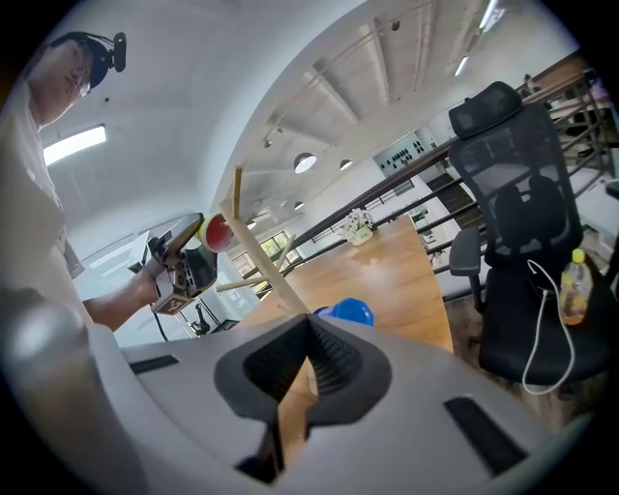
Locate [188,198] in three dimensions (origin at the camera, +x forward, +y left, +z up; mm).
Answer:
(2000, 2096, 782)

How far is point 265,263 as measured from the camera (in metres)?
0.194

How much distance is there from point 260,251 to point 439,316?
0.985 feet

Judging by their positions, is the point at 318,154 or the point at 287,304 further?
the point at 318,154

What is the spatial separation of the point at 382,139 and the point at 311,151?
3.142 meters

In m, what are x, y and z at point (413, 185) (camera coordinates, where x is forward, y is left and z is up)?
(4.884, -4.060, 2.361)

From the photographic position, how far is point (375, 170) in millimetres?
5829

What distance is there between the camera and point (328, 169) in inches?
241.26

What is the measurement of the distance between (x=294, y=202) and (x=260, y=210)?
1.811 metres

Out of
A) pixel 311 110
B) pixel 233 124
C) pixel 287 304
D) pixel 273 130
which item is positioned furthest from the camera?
pixel 311 110

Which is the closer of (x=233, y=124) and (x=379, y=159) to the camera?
(x=233, y=124)

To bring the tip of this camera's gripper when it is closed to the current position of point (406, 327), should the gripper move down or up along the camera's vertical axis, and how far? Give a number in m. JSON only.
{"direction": "down", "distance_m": 0.092}

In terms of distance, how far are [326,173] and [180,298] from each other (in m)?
7.014

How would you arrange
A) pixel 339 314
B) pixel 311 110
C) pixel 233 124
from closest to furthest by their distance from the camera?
1. pixel 339 314
2. pixel 233 124
3. pixel 311 110

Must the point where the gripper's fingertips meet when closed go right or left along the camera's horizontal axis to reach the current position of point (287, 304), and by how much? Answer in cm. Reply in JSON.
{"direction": "left", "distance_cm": 2.7}

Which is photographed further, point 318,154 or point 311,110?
point 318,154

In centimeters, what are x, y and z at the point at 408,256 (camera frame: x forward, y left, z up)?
(40.0, -29.9, -3.7)

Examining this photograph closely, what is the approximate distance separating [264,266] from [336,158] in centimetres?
688.5

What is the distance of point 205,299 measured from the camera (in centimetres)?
335.5

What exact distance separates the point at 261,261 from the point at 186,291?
0.559 ft

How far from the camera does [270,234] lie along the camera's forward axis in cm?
662.3

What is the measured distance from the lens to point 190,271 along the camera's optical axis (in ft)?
0.756

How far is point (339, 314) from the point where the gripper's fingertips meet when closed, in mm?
54

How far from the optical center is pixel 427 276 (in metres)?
0.277

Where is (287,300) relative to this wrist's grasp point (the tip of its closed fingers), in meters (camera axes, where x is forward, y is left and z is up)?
(0.094, 0.027, -0.027)

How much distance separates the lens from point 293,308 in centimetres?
20.3

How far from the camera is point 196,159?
173.9 centimetres
